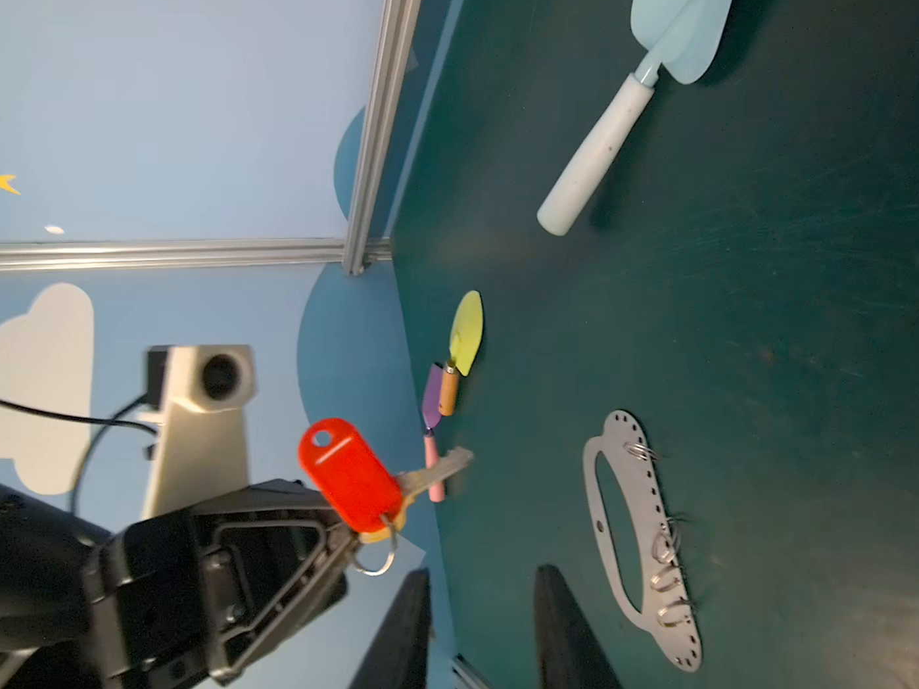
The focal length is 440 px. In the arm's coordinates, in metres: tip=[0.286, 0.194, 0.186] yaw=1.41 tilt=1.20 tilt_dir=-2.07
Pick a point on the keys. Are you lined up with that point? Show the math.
Keys: at (350, 486)
Where the gripper would land if lowered vertically: (916, 450)
Offset right in the picture ≈ -0.085 m
Offset up in the picture ≈ -0.015 m
Picture right, in the arm's axes = (cos(yaw), sin(yaw)) = (cos(1.41), sin(1.41)) = (0.160, 0.987)
Picture up, in the arm's axes = (-sin(yaw), cos(yaw)) = (-0.987, 0.160)
Move = offset right × picture right + offset up × picture up = -0.085 × (0.160, 0.987) + (-0.015) × (-0.987, 0.160) = (0.001, -0.086) m
Target = tip + move = (0.286, 0.194) + (0.001, -0.086) = (0.287, 0.108) m
Length of the move = √(0.001² + (-0.086)²) = 0.086 m
Lined up (within 0.02 m)? 0.086 ≥ 0.02, so no
